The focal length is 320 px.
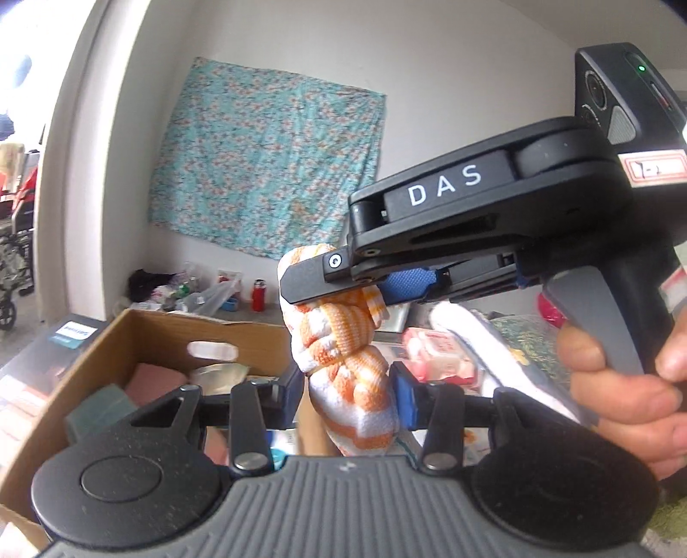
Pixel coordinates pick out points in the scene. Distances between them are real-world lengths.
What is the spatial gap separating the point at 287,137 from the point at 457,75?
4.227 ft

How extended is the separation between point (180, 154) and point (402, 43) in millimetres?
1654

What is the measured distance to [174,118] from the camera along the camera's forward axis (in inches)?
64.32

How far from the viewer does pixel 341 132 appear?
1.858 metres

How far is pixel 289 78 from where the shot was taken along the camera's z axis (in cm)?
168.2

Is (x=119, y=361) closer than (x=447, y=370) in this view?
Yes

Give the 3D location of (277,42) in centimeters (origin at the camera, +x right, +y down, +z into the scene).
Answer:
(-43.4, -162.2, 157.9)

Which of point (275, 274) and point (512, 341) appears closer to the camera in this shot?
point (512, 341)

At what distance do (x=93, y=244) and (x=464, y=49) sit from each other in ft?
8.784

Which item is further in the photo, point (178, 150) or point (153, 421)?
point (178, 150)

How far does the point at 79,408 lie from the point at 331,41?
7.394ft

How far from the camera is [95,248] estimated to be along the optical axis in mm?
1267

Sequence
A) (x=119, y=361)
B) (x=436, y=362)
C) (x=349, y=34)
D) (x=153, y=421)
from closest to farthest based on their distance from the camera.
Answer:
(x=153, y=421) < (x=119, y=361) < (x=436, y=362) < (x=349, y=34)

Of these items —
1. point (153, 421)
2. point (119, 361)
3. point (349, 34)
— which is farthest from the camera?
point (349, 34)

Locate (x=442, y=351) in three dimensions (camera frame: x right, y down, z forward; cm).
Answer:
(20.4, 11.9, 63.9)

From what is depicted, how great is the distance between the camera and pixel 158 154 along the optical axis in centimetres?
168.6

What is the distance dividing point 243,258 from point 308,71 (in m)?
1.308

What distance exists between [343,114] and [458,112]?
0.817 meters

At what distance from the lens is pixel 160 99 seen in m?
1.492

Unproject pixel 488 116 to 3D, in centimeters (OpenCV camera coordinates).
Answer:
(104.8, -129.6, 192.0)

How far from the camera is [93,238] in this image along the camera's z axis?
1249 mm

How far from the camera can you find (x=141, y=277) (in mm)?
1747

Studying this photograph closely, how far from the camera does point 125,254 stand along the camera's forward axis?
1.567 m
